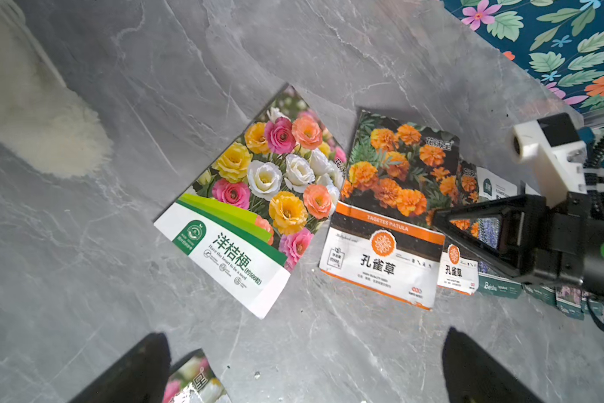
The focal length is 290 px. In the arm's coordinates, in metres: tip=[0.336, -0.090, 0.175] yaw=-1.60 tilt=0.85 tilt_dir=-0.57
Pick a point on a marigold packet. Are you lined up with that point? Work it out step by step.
Marigold packet: pixel (381, 250)
Where the gripper would land if it went straight down: (211, 294)
Error right in the picture: about 0.173 m
Error up in the picture: about 0.033 m
Picture right, in the arm's axes = (cos(yaw), sin(yaw)) = (cos(-1.60), sin(-1.60)) = (-0.029, -1.000)
Picture up, in the arm's axes = (-sin(yaw), cos(yaw)) = (1.000, -0.029)
Move = error right * picture right + error up * picture up = 0.173 * (-0.029, -1.000) + 0.033 * (1.000, -0.029) = (0.028, -0.174) m
New position = tip + move = (0.336, -0.090) + (0.028, -0.174) = (0.364, -0.264) m
Length of the move = sqrt(0.028^2 + (-0.174)^2) = 0.176 m
Lined up (within 0.02 m)? 0.176 >= 0.02, so no
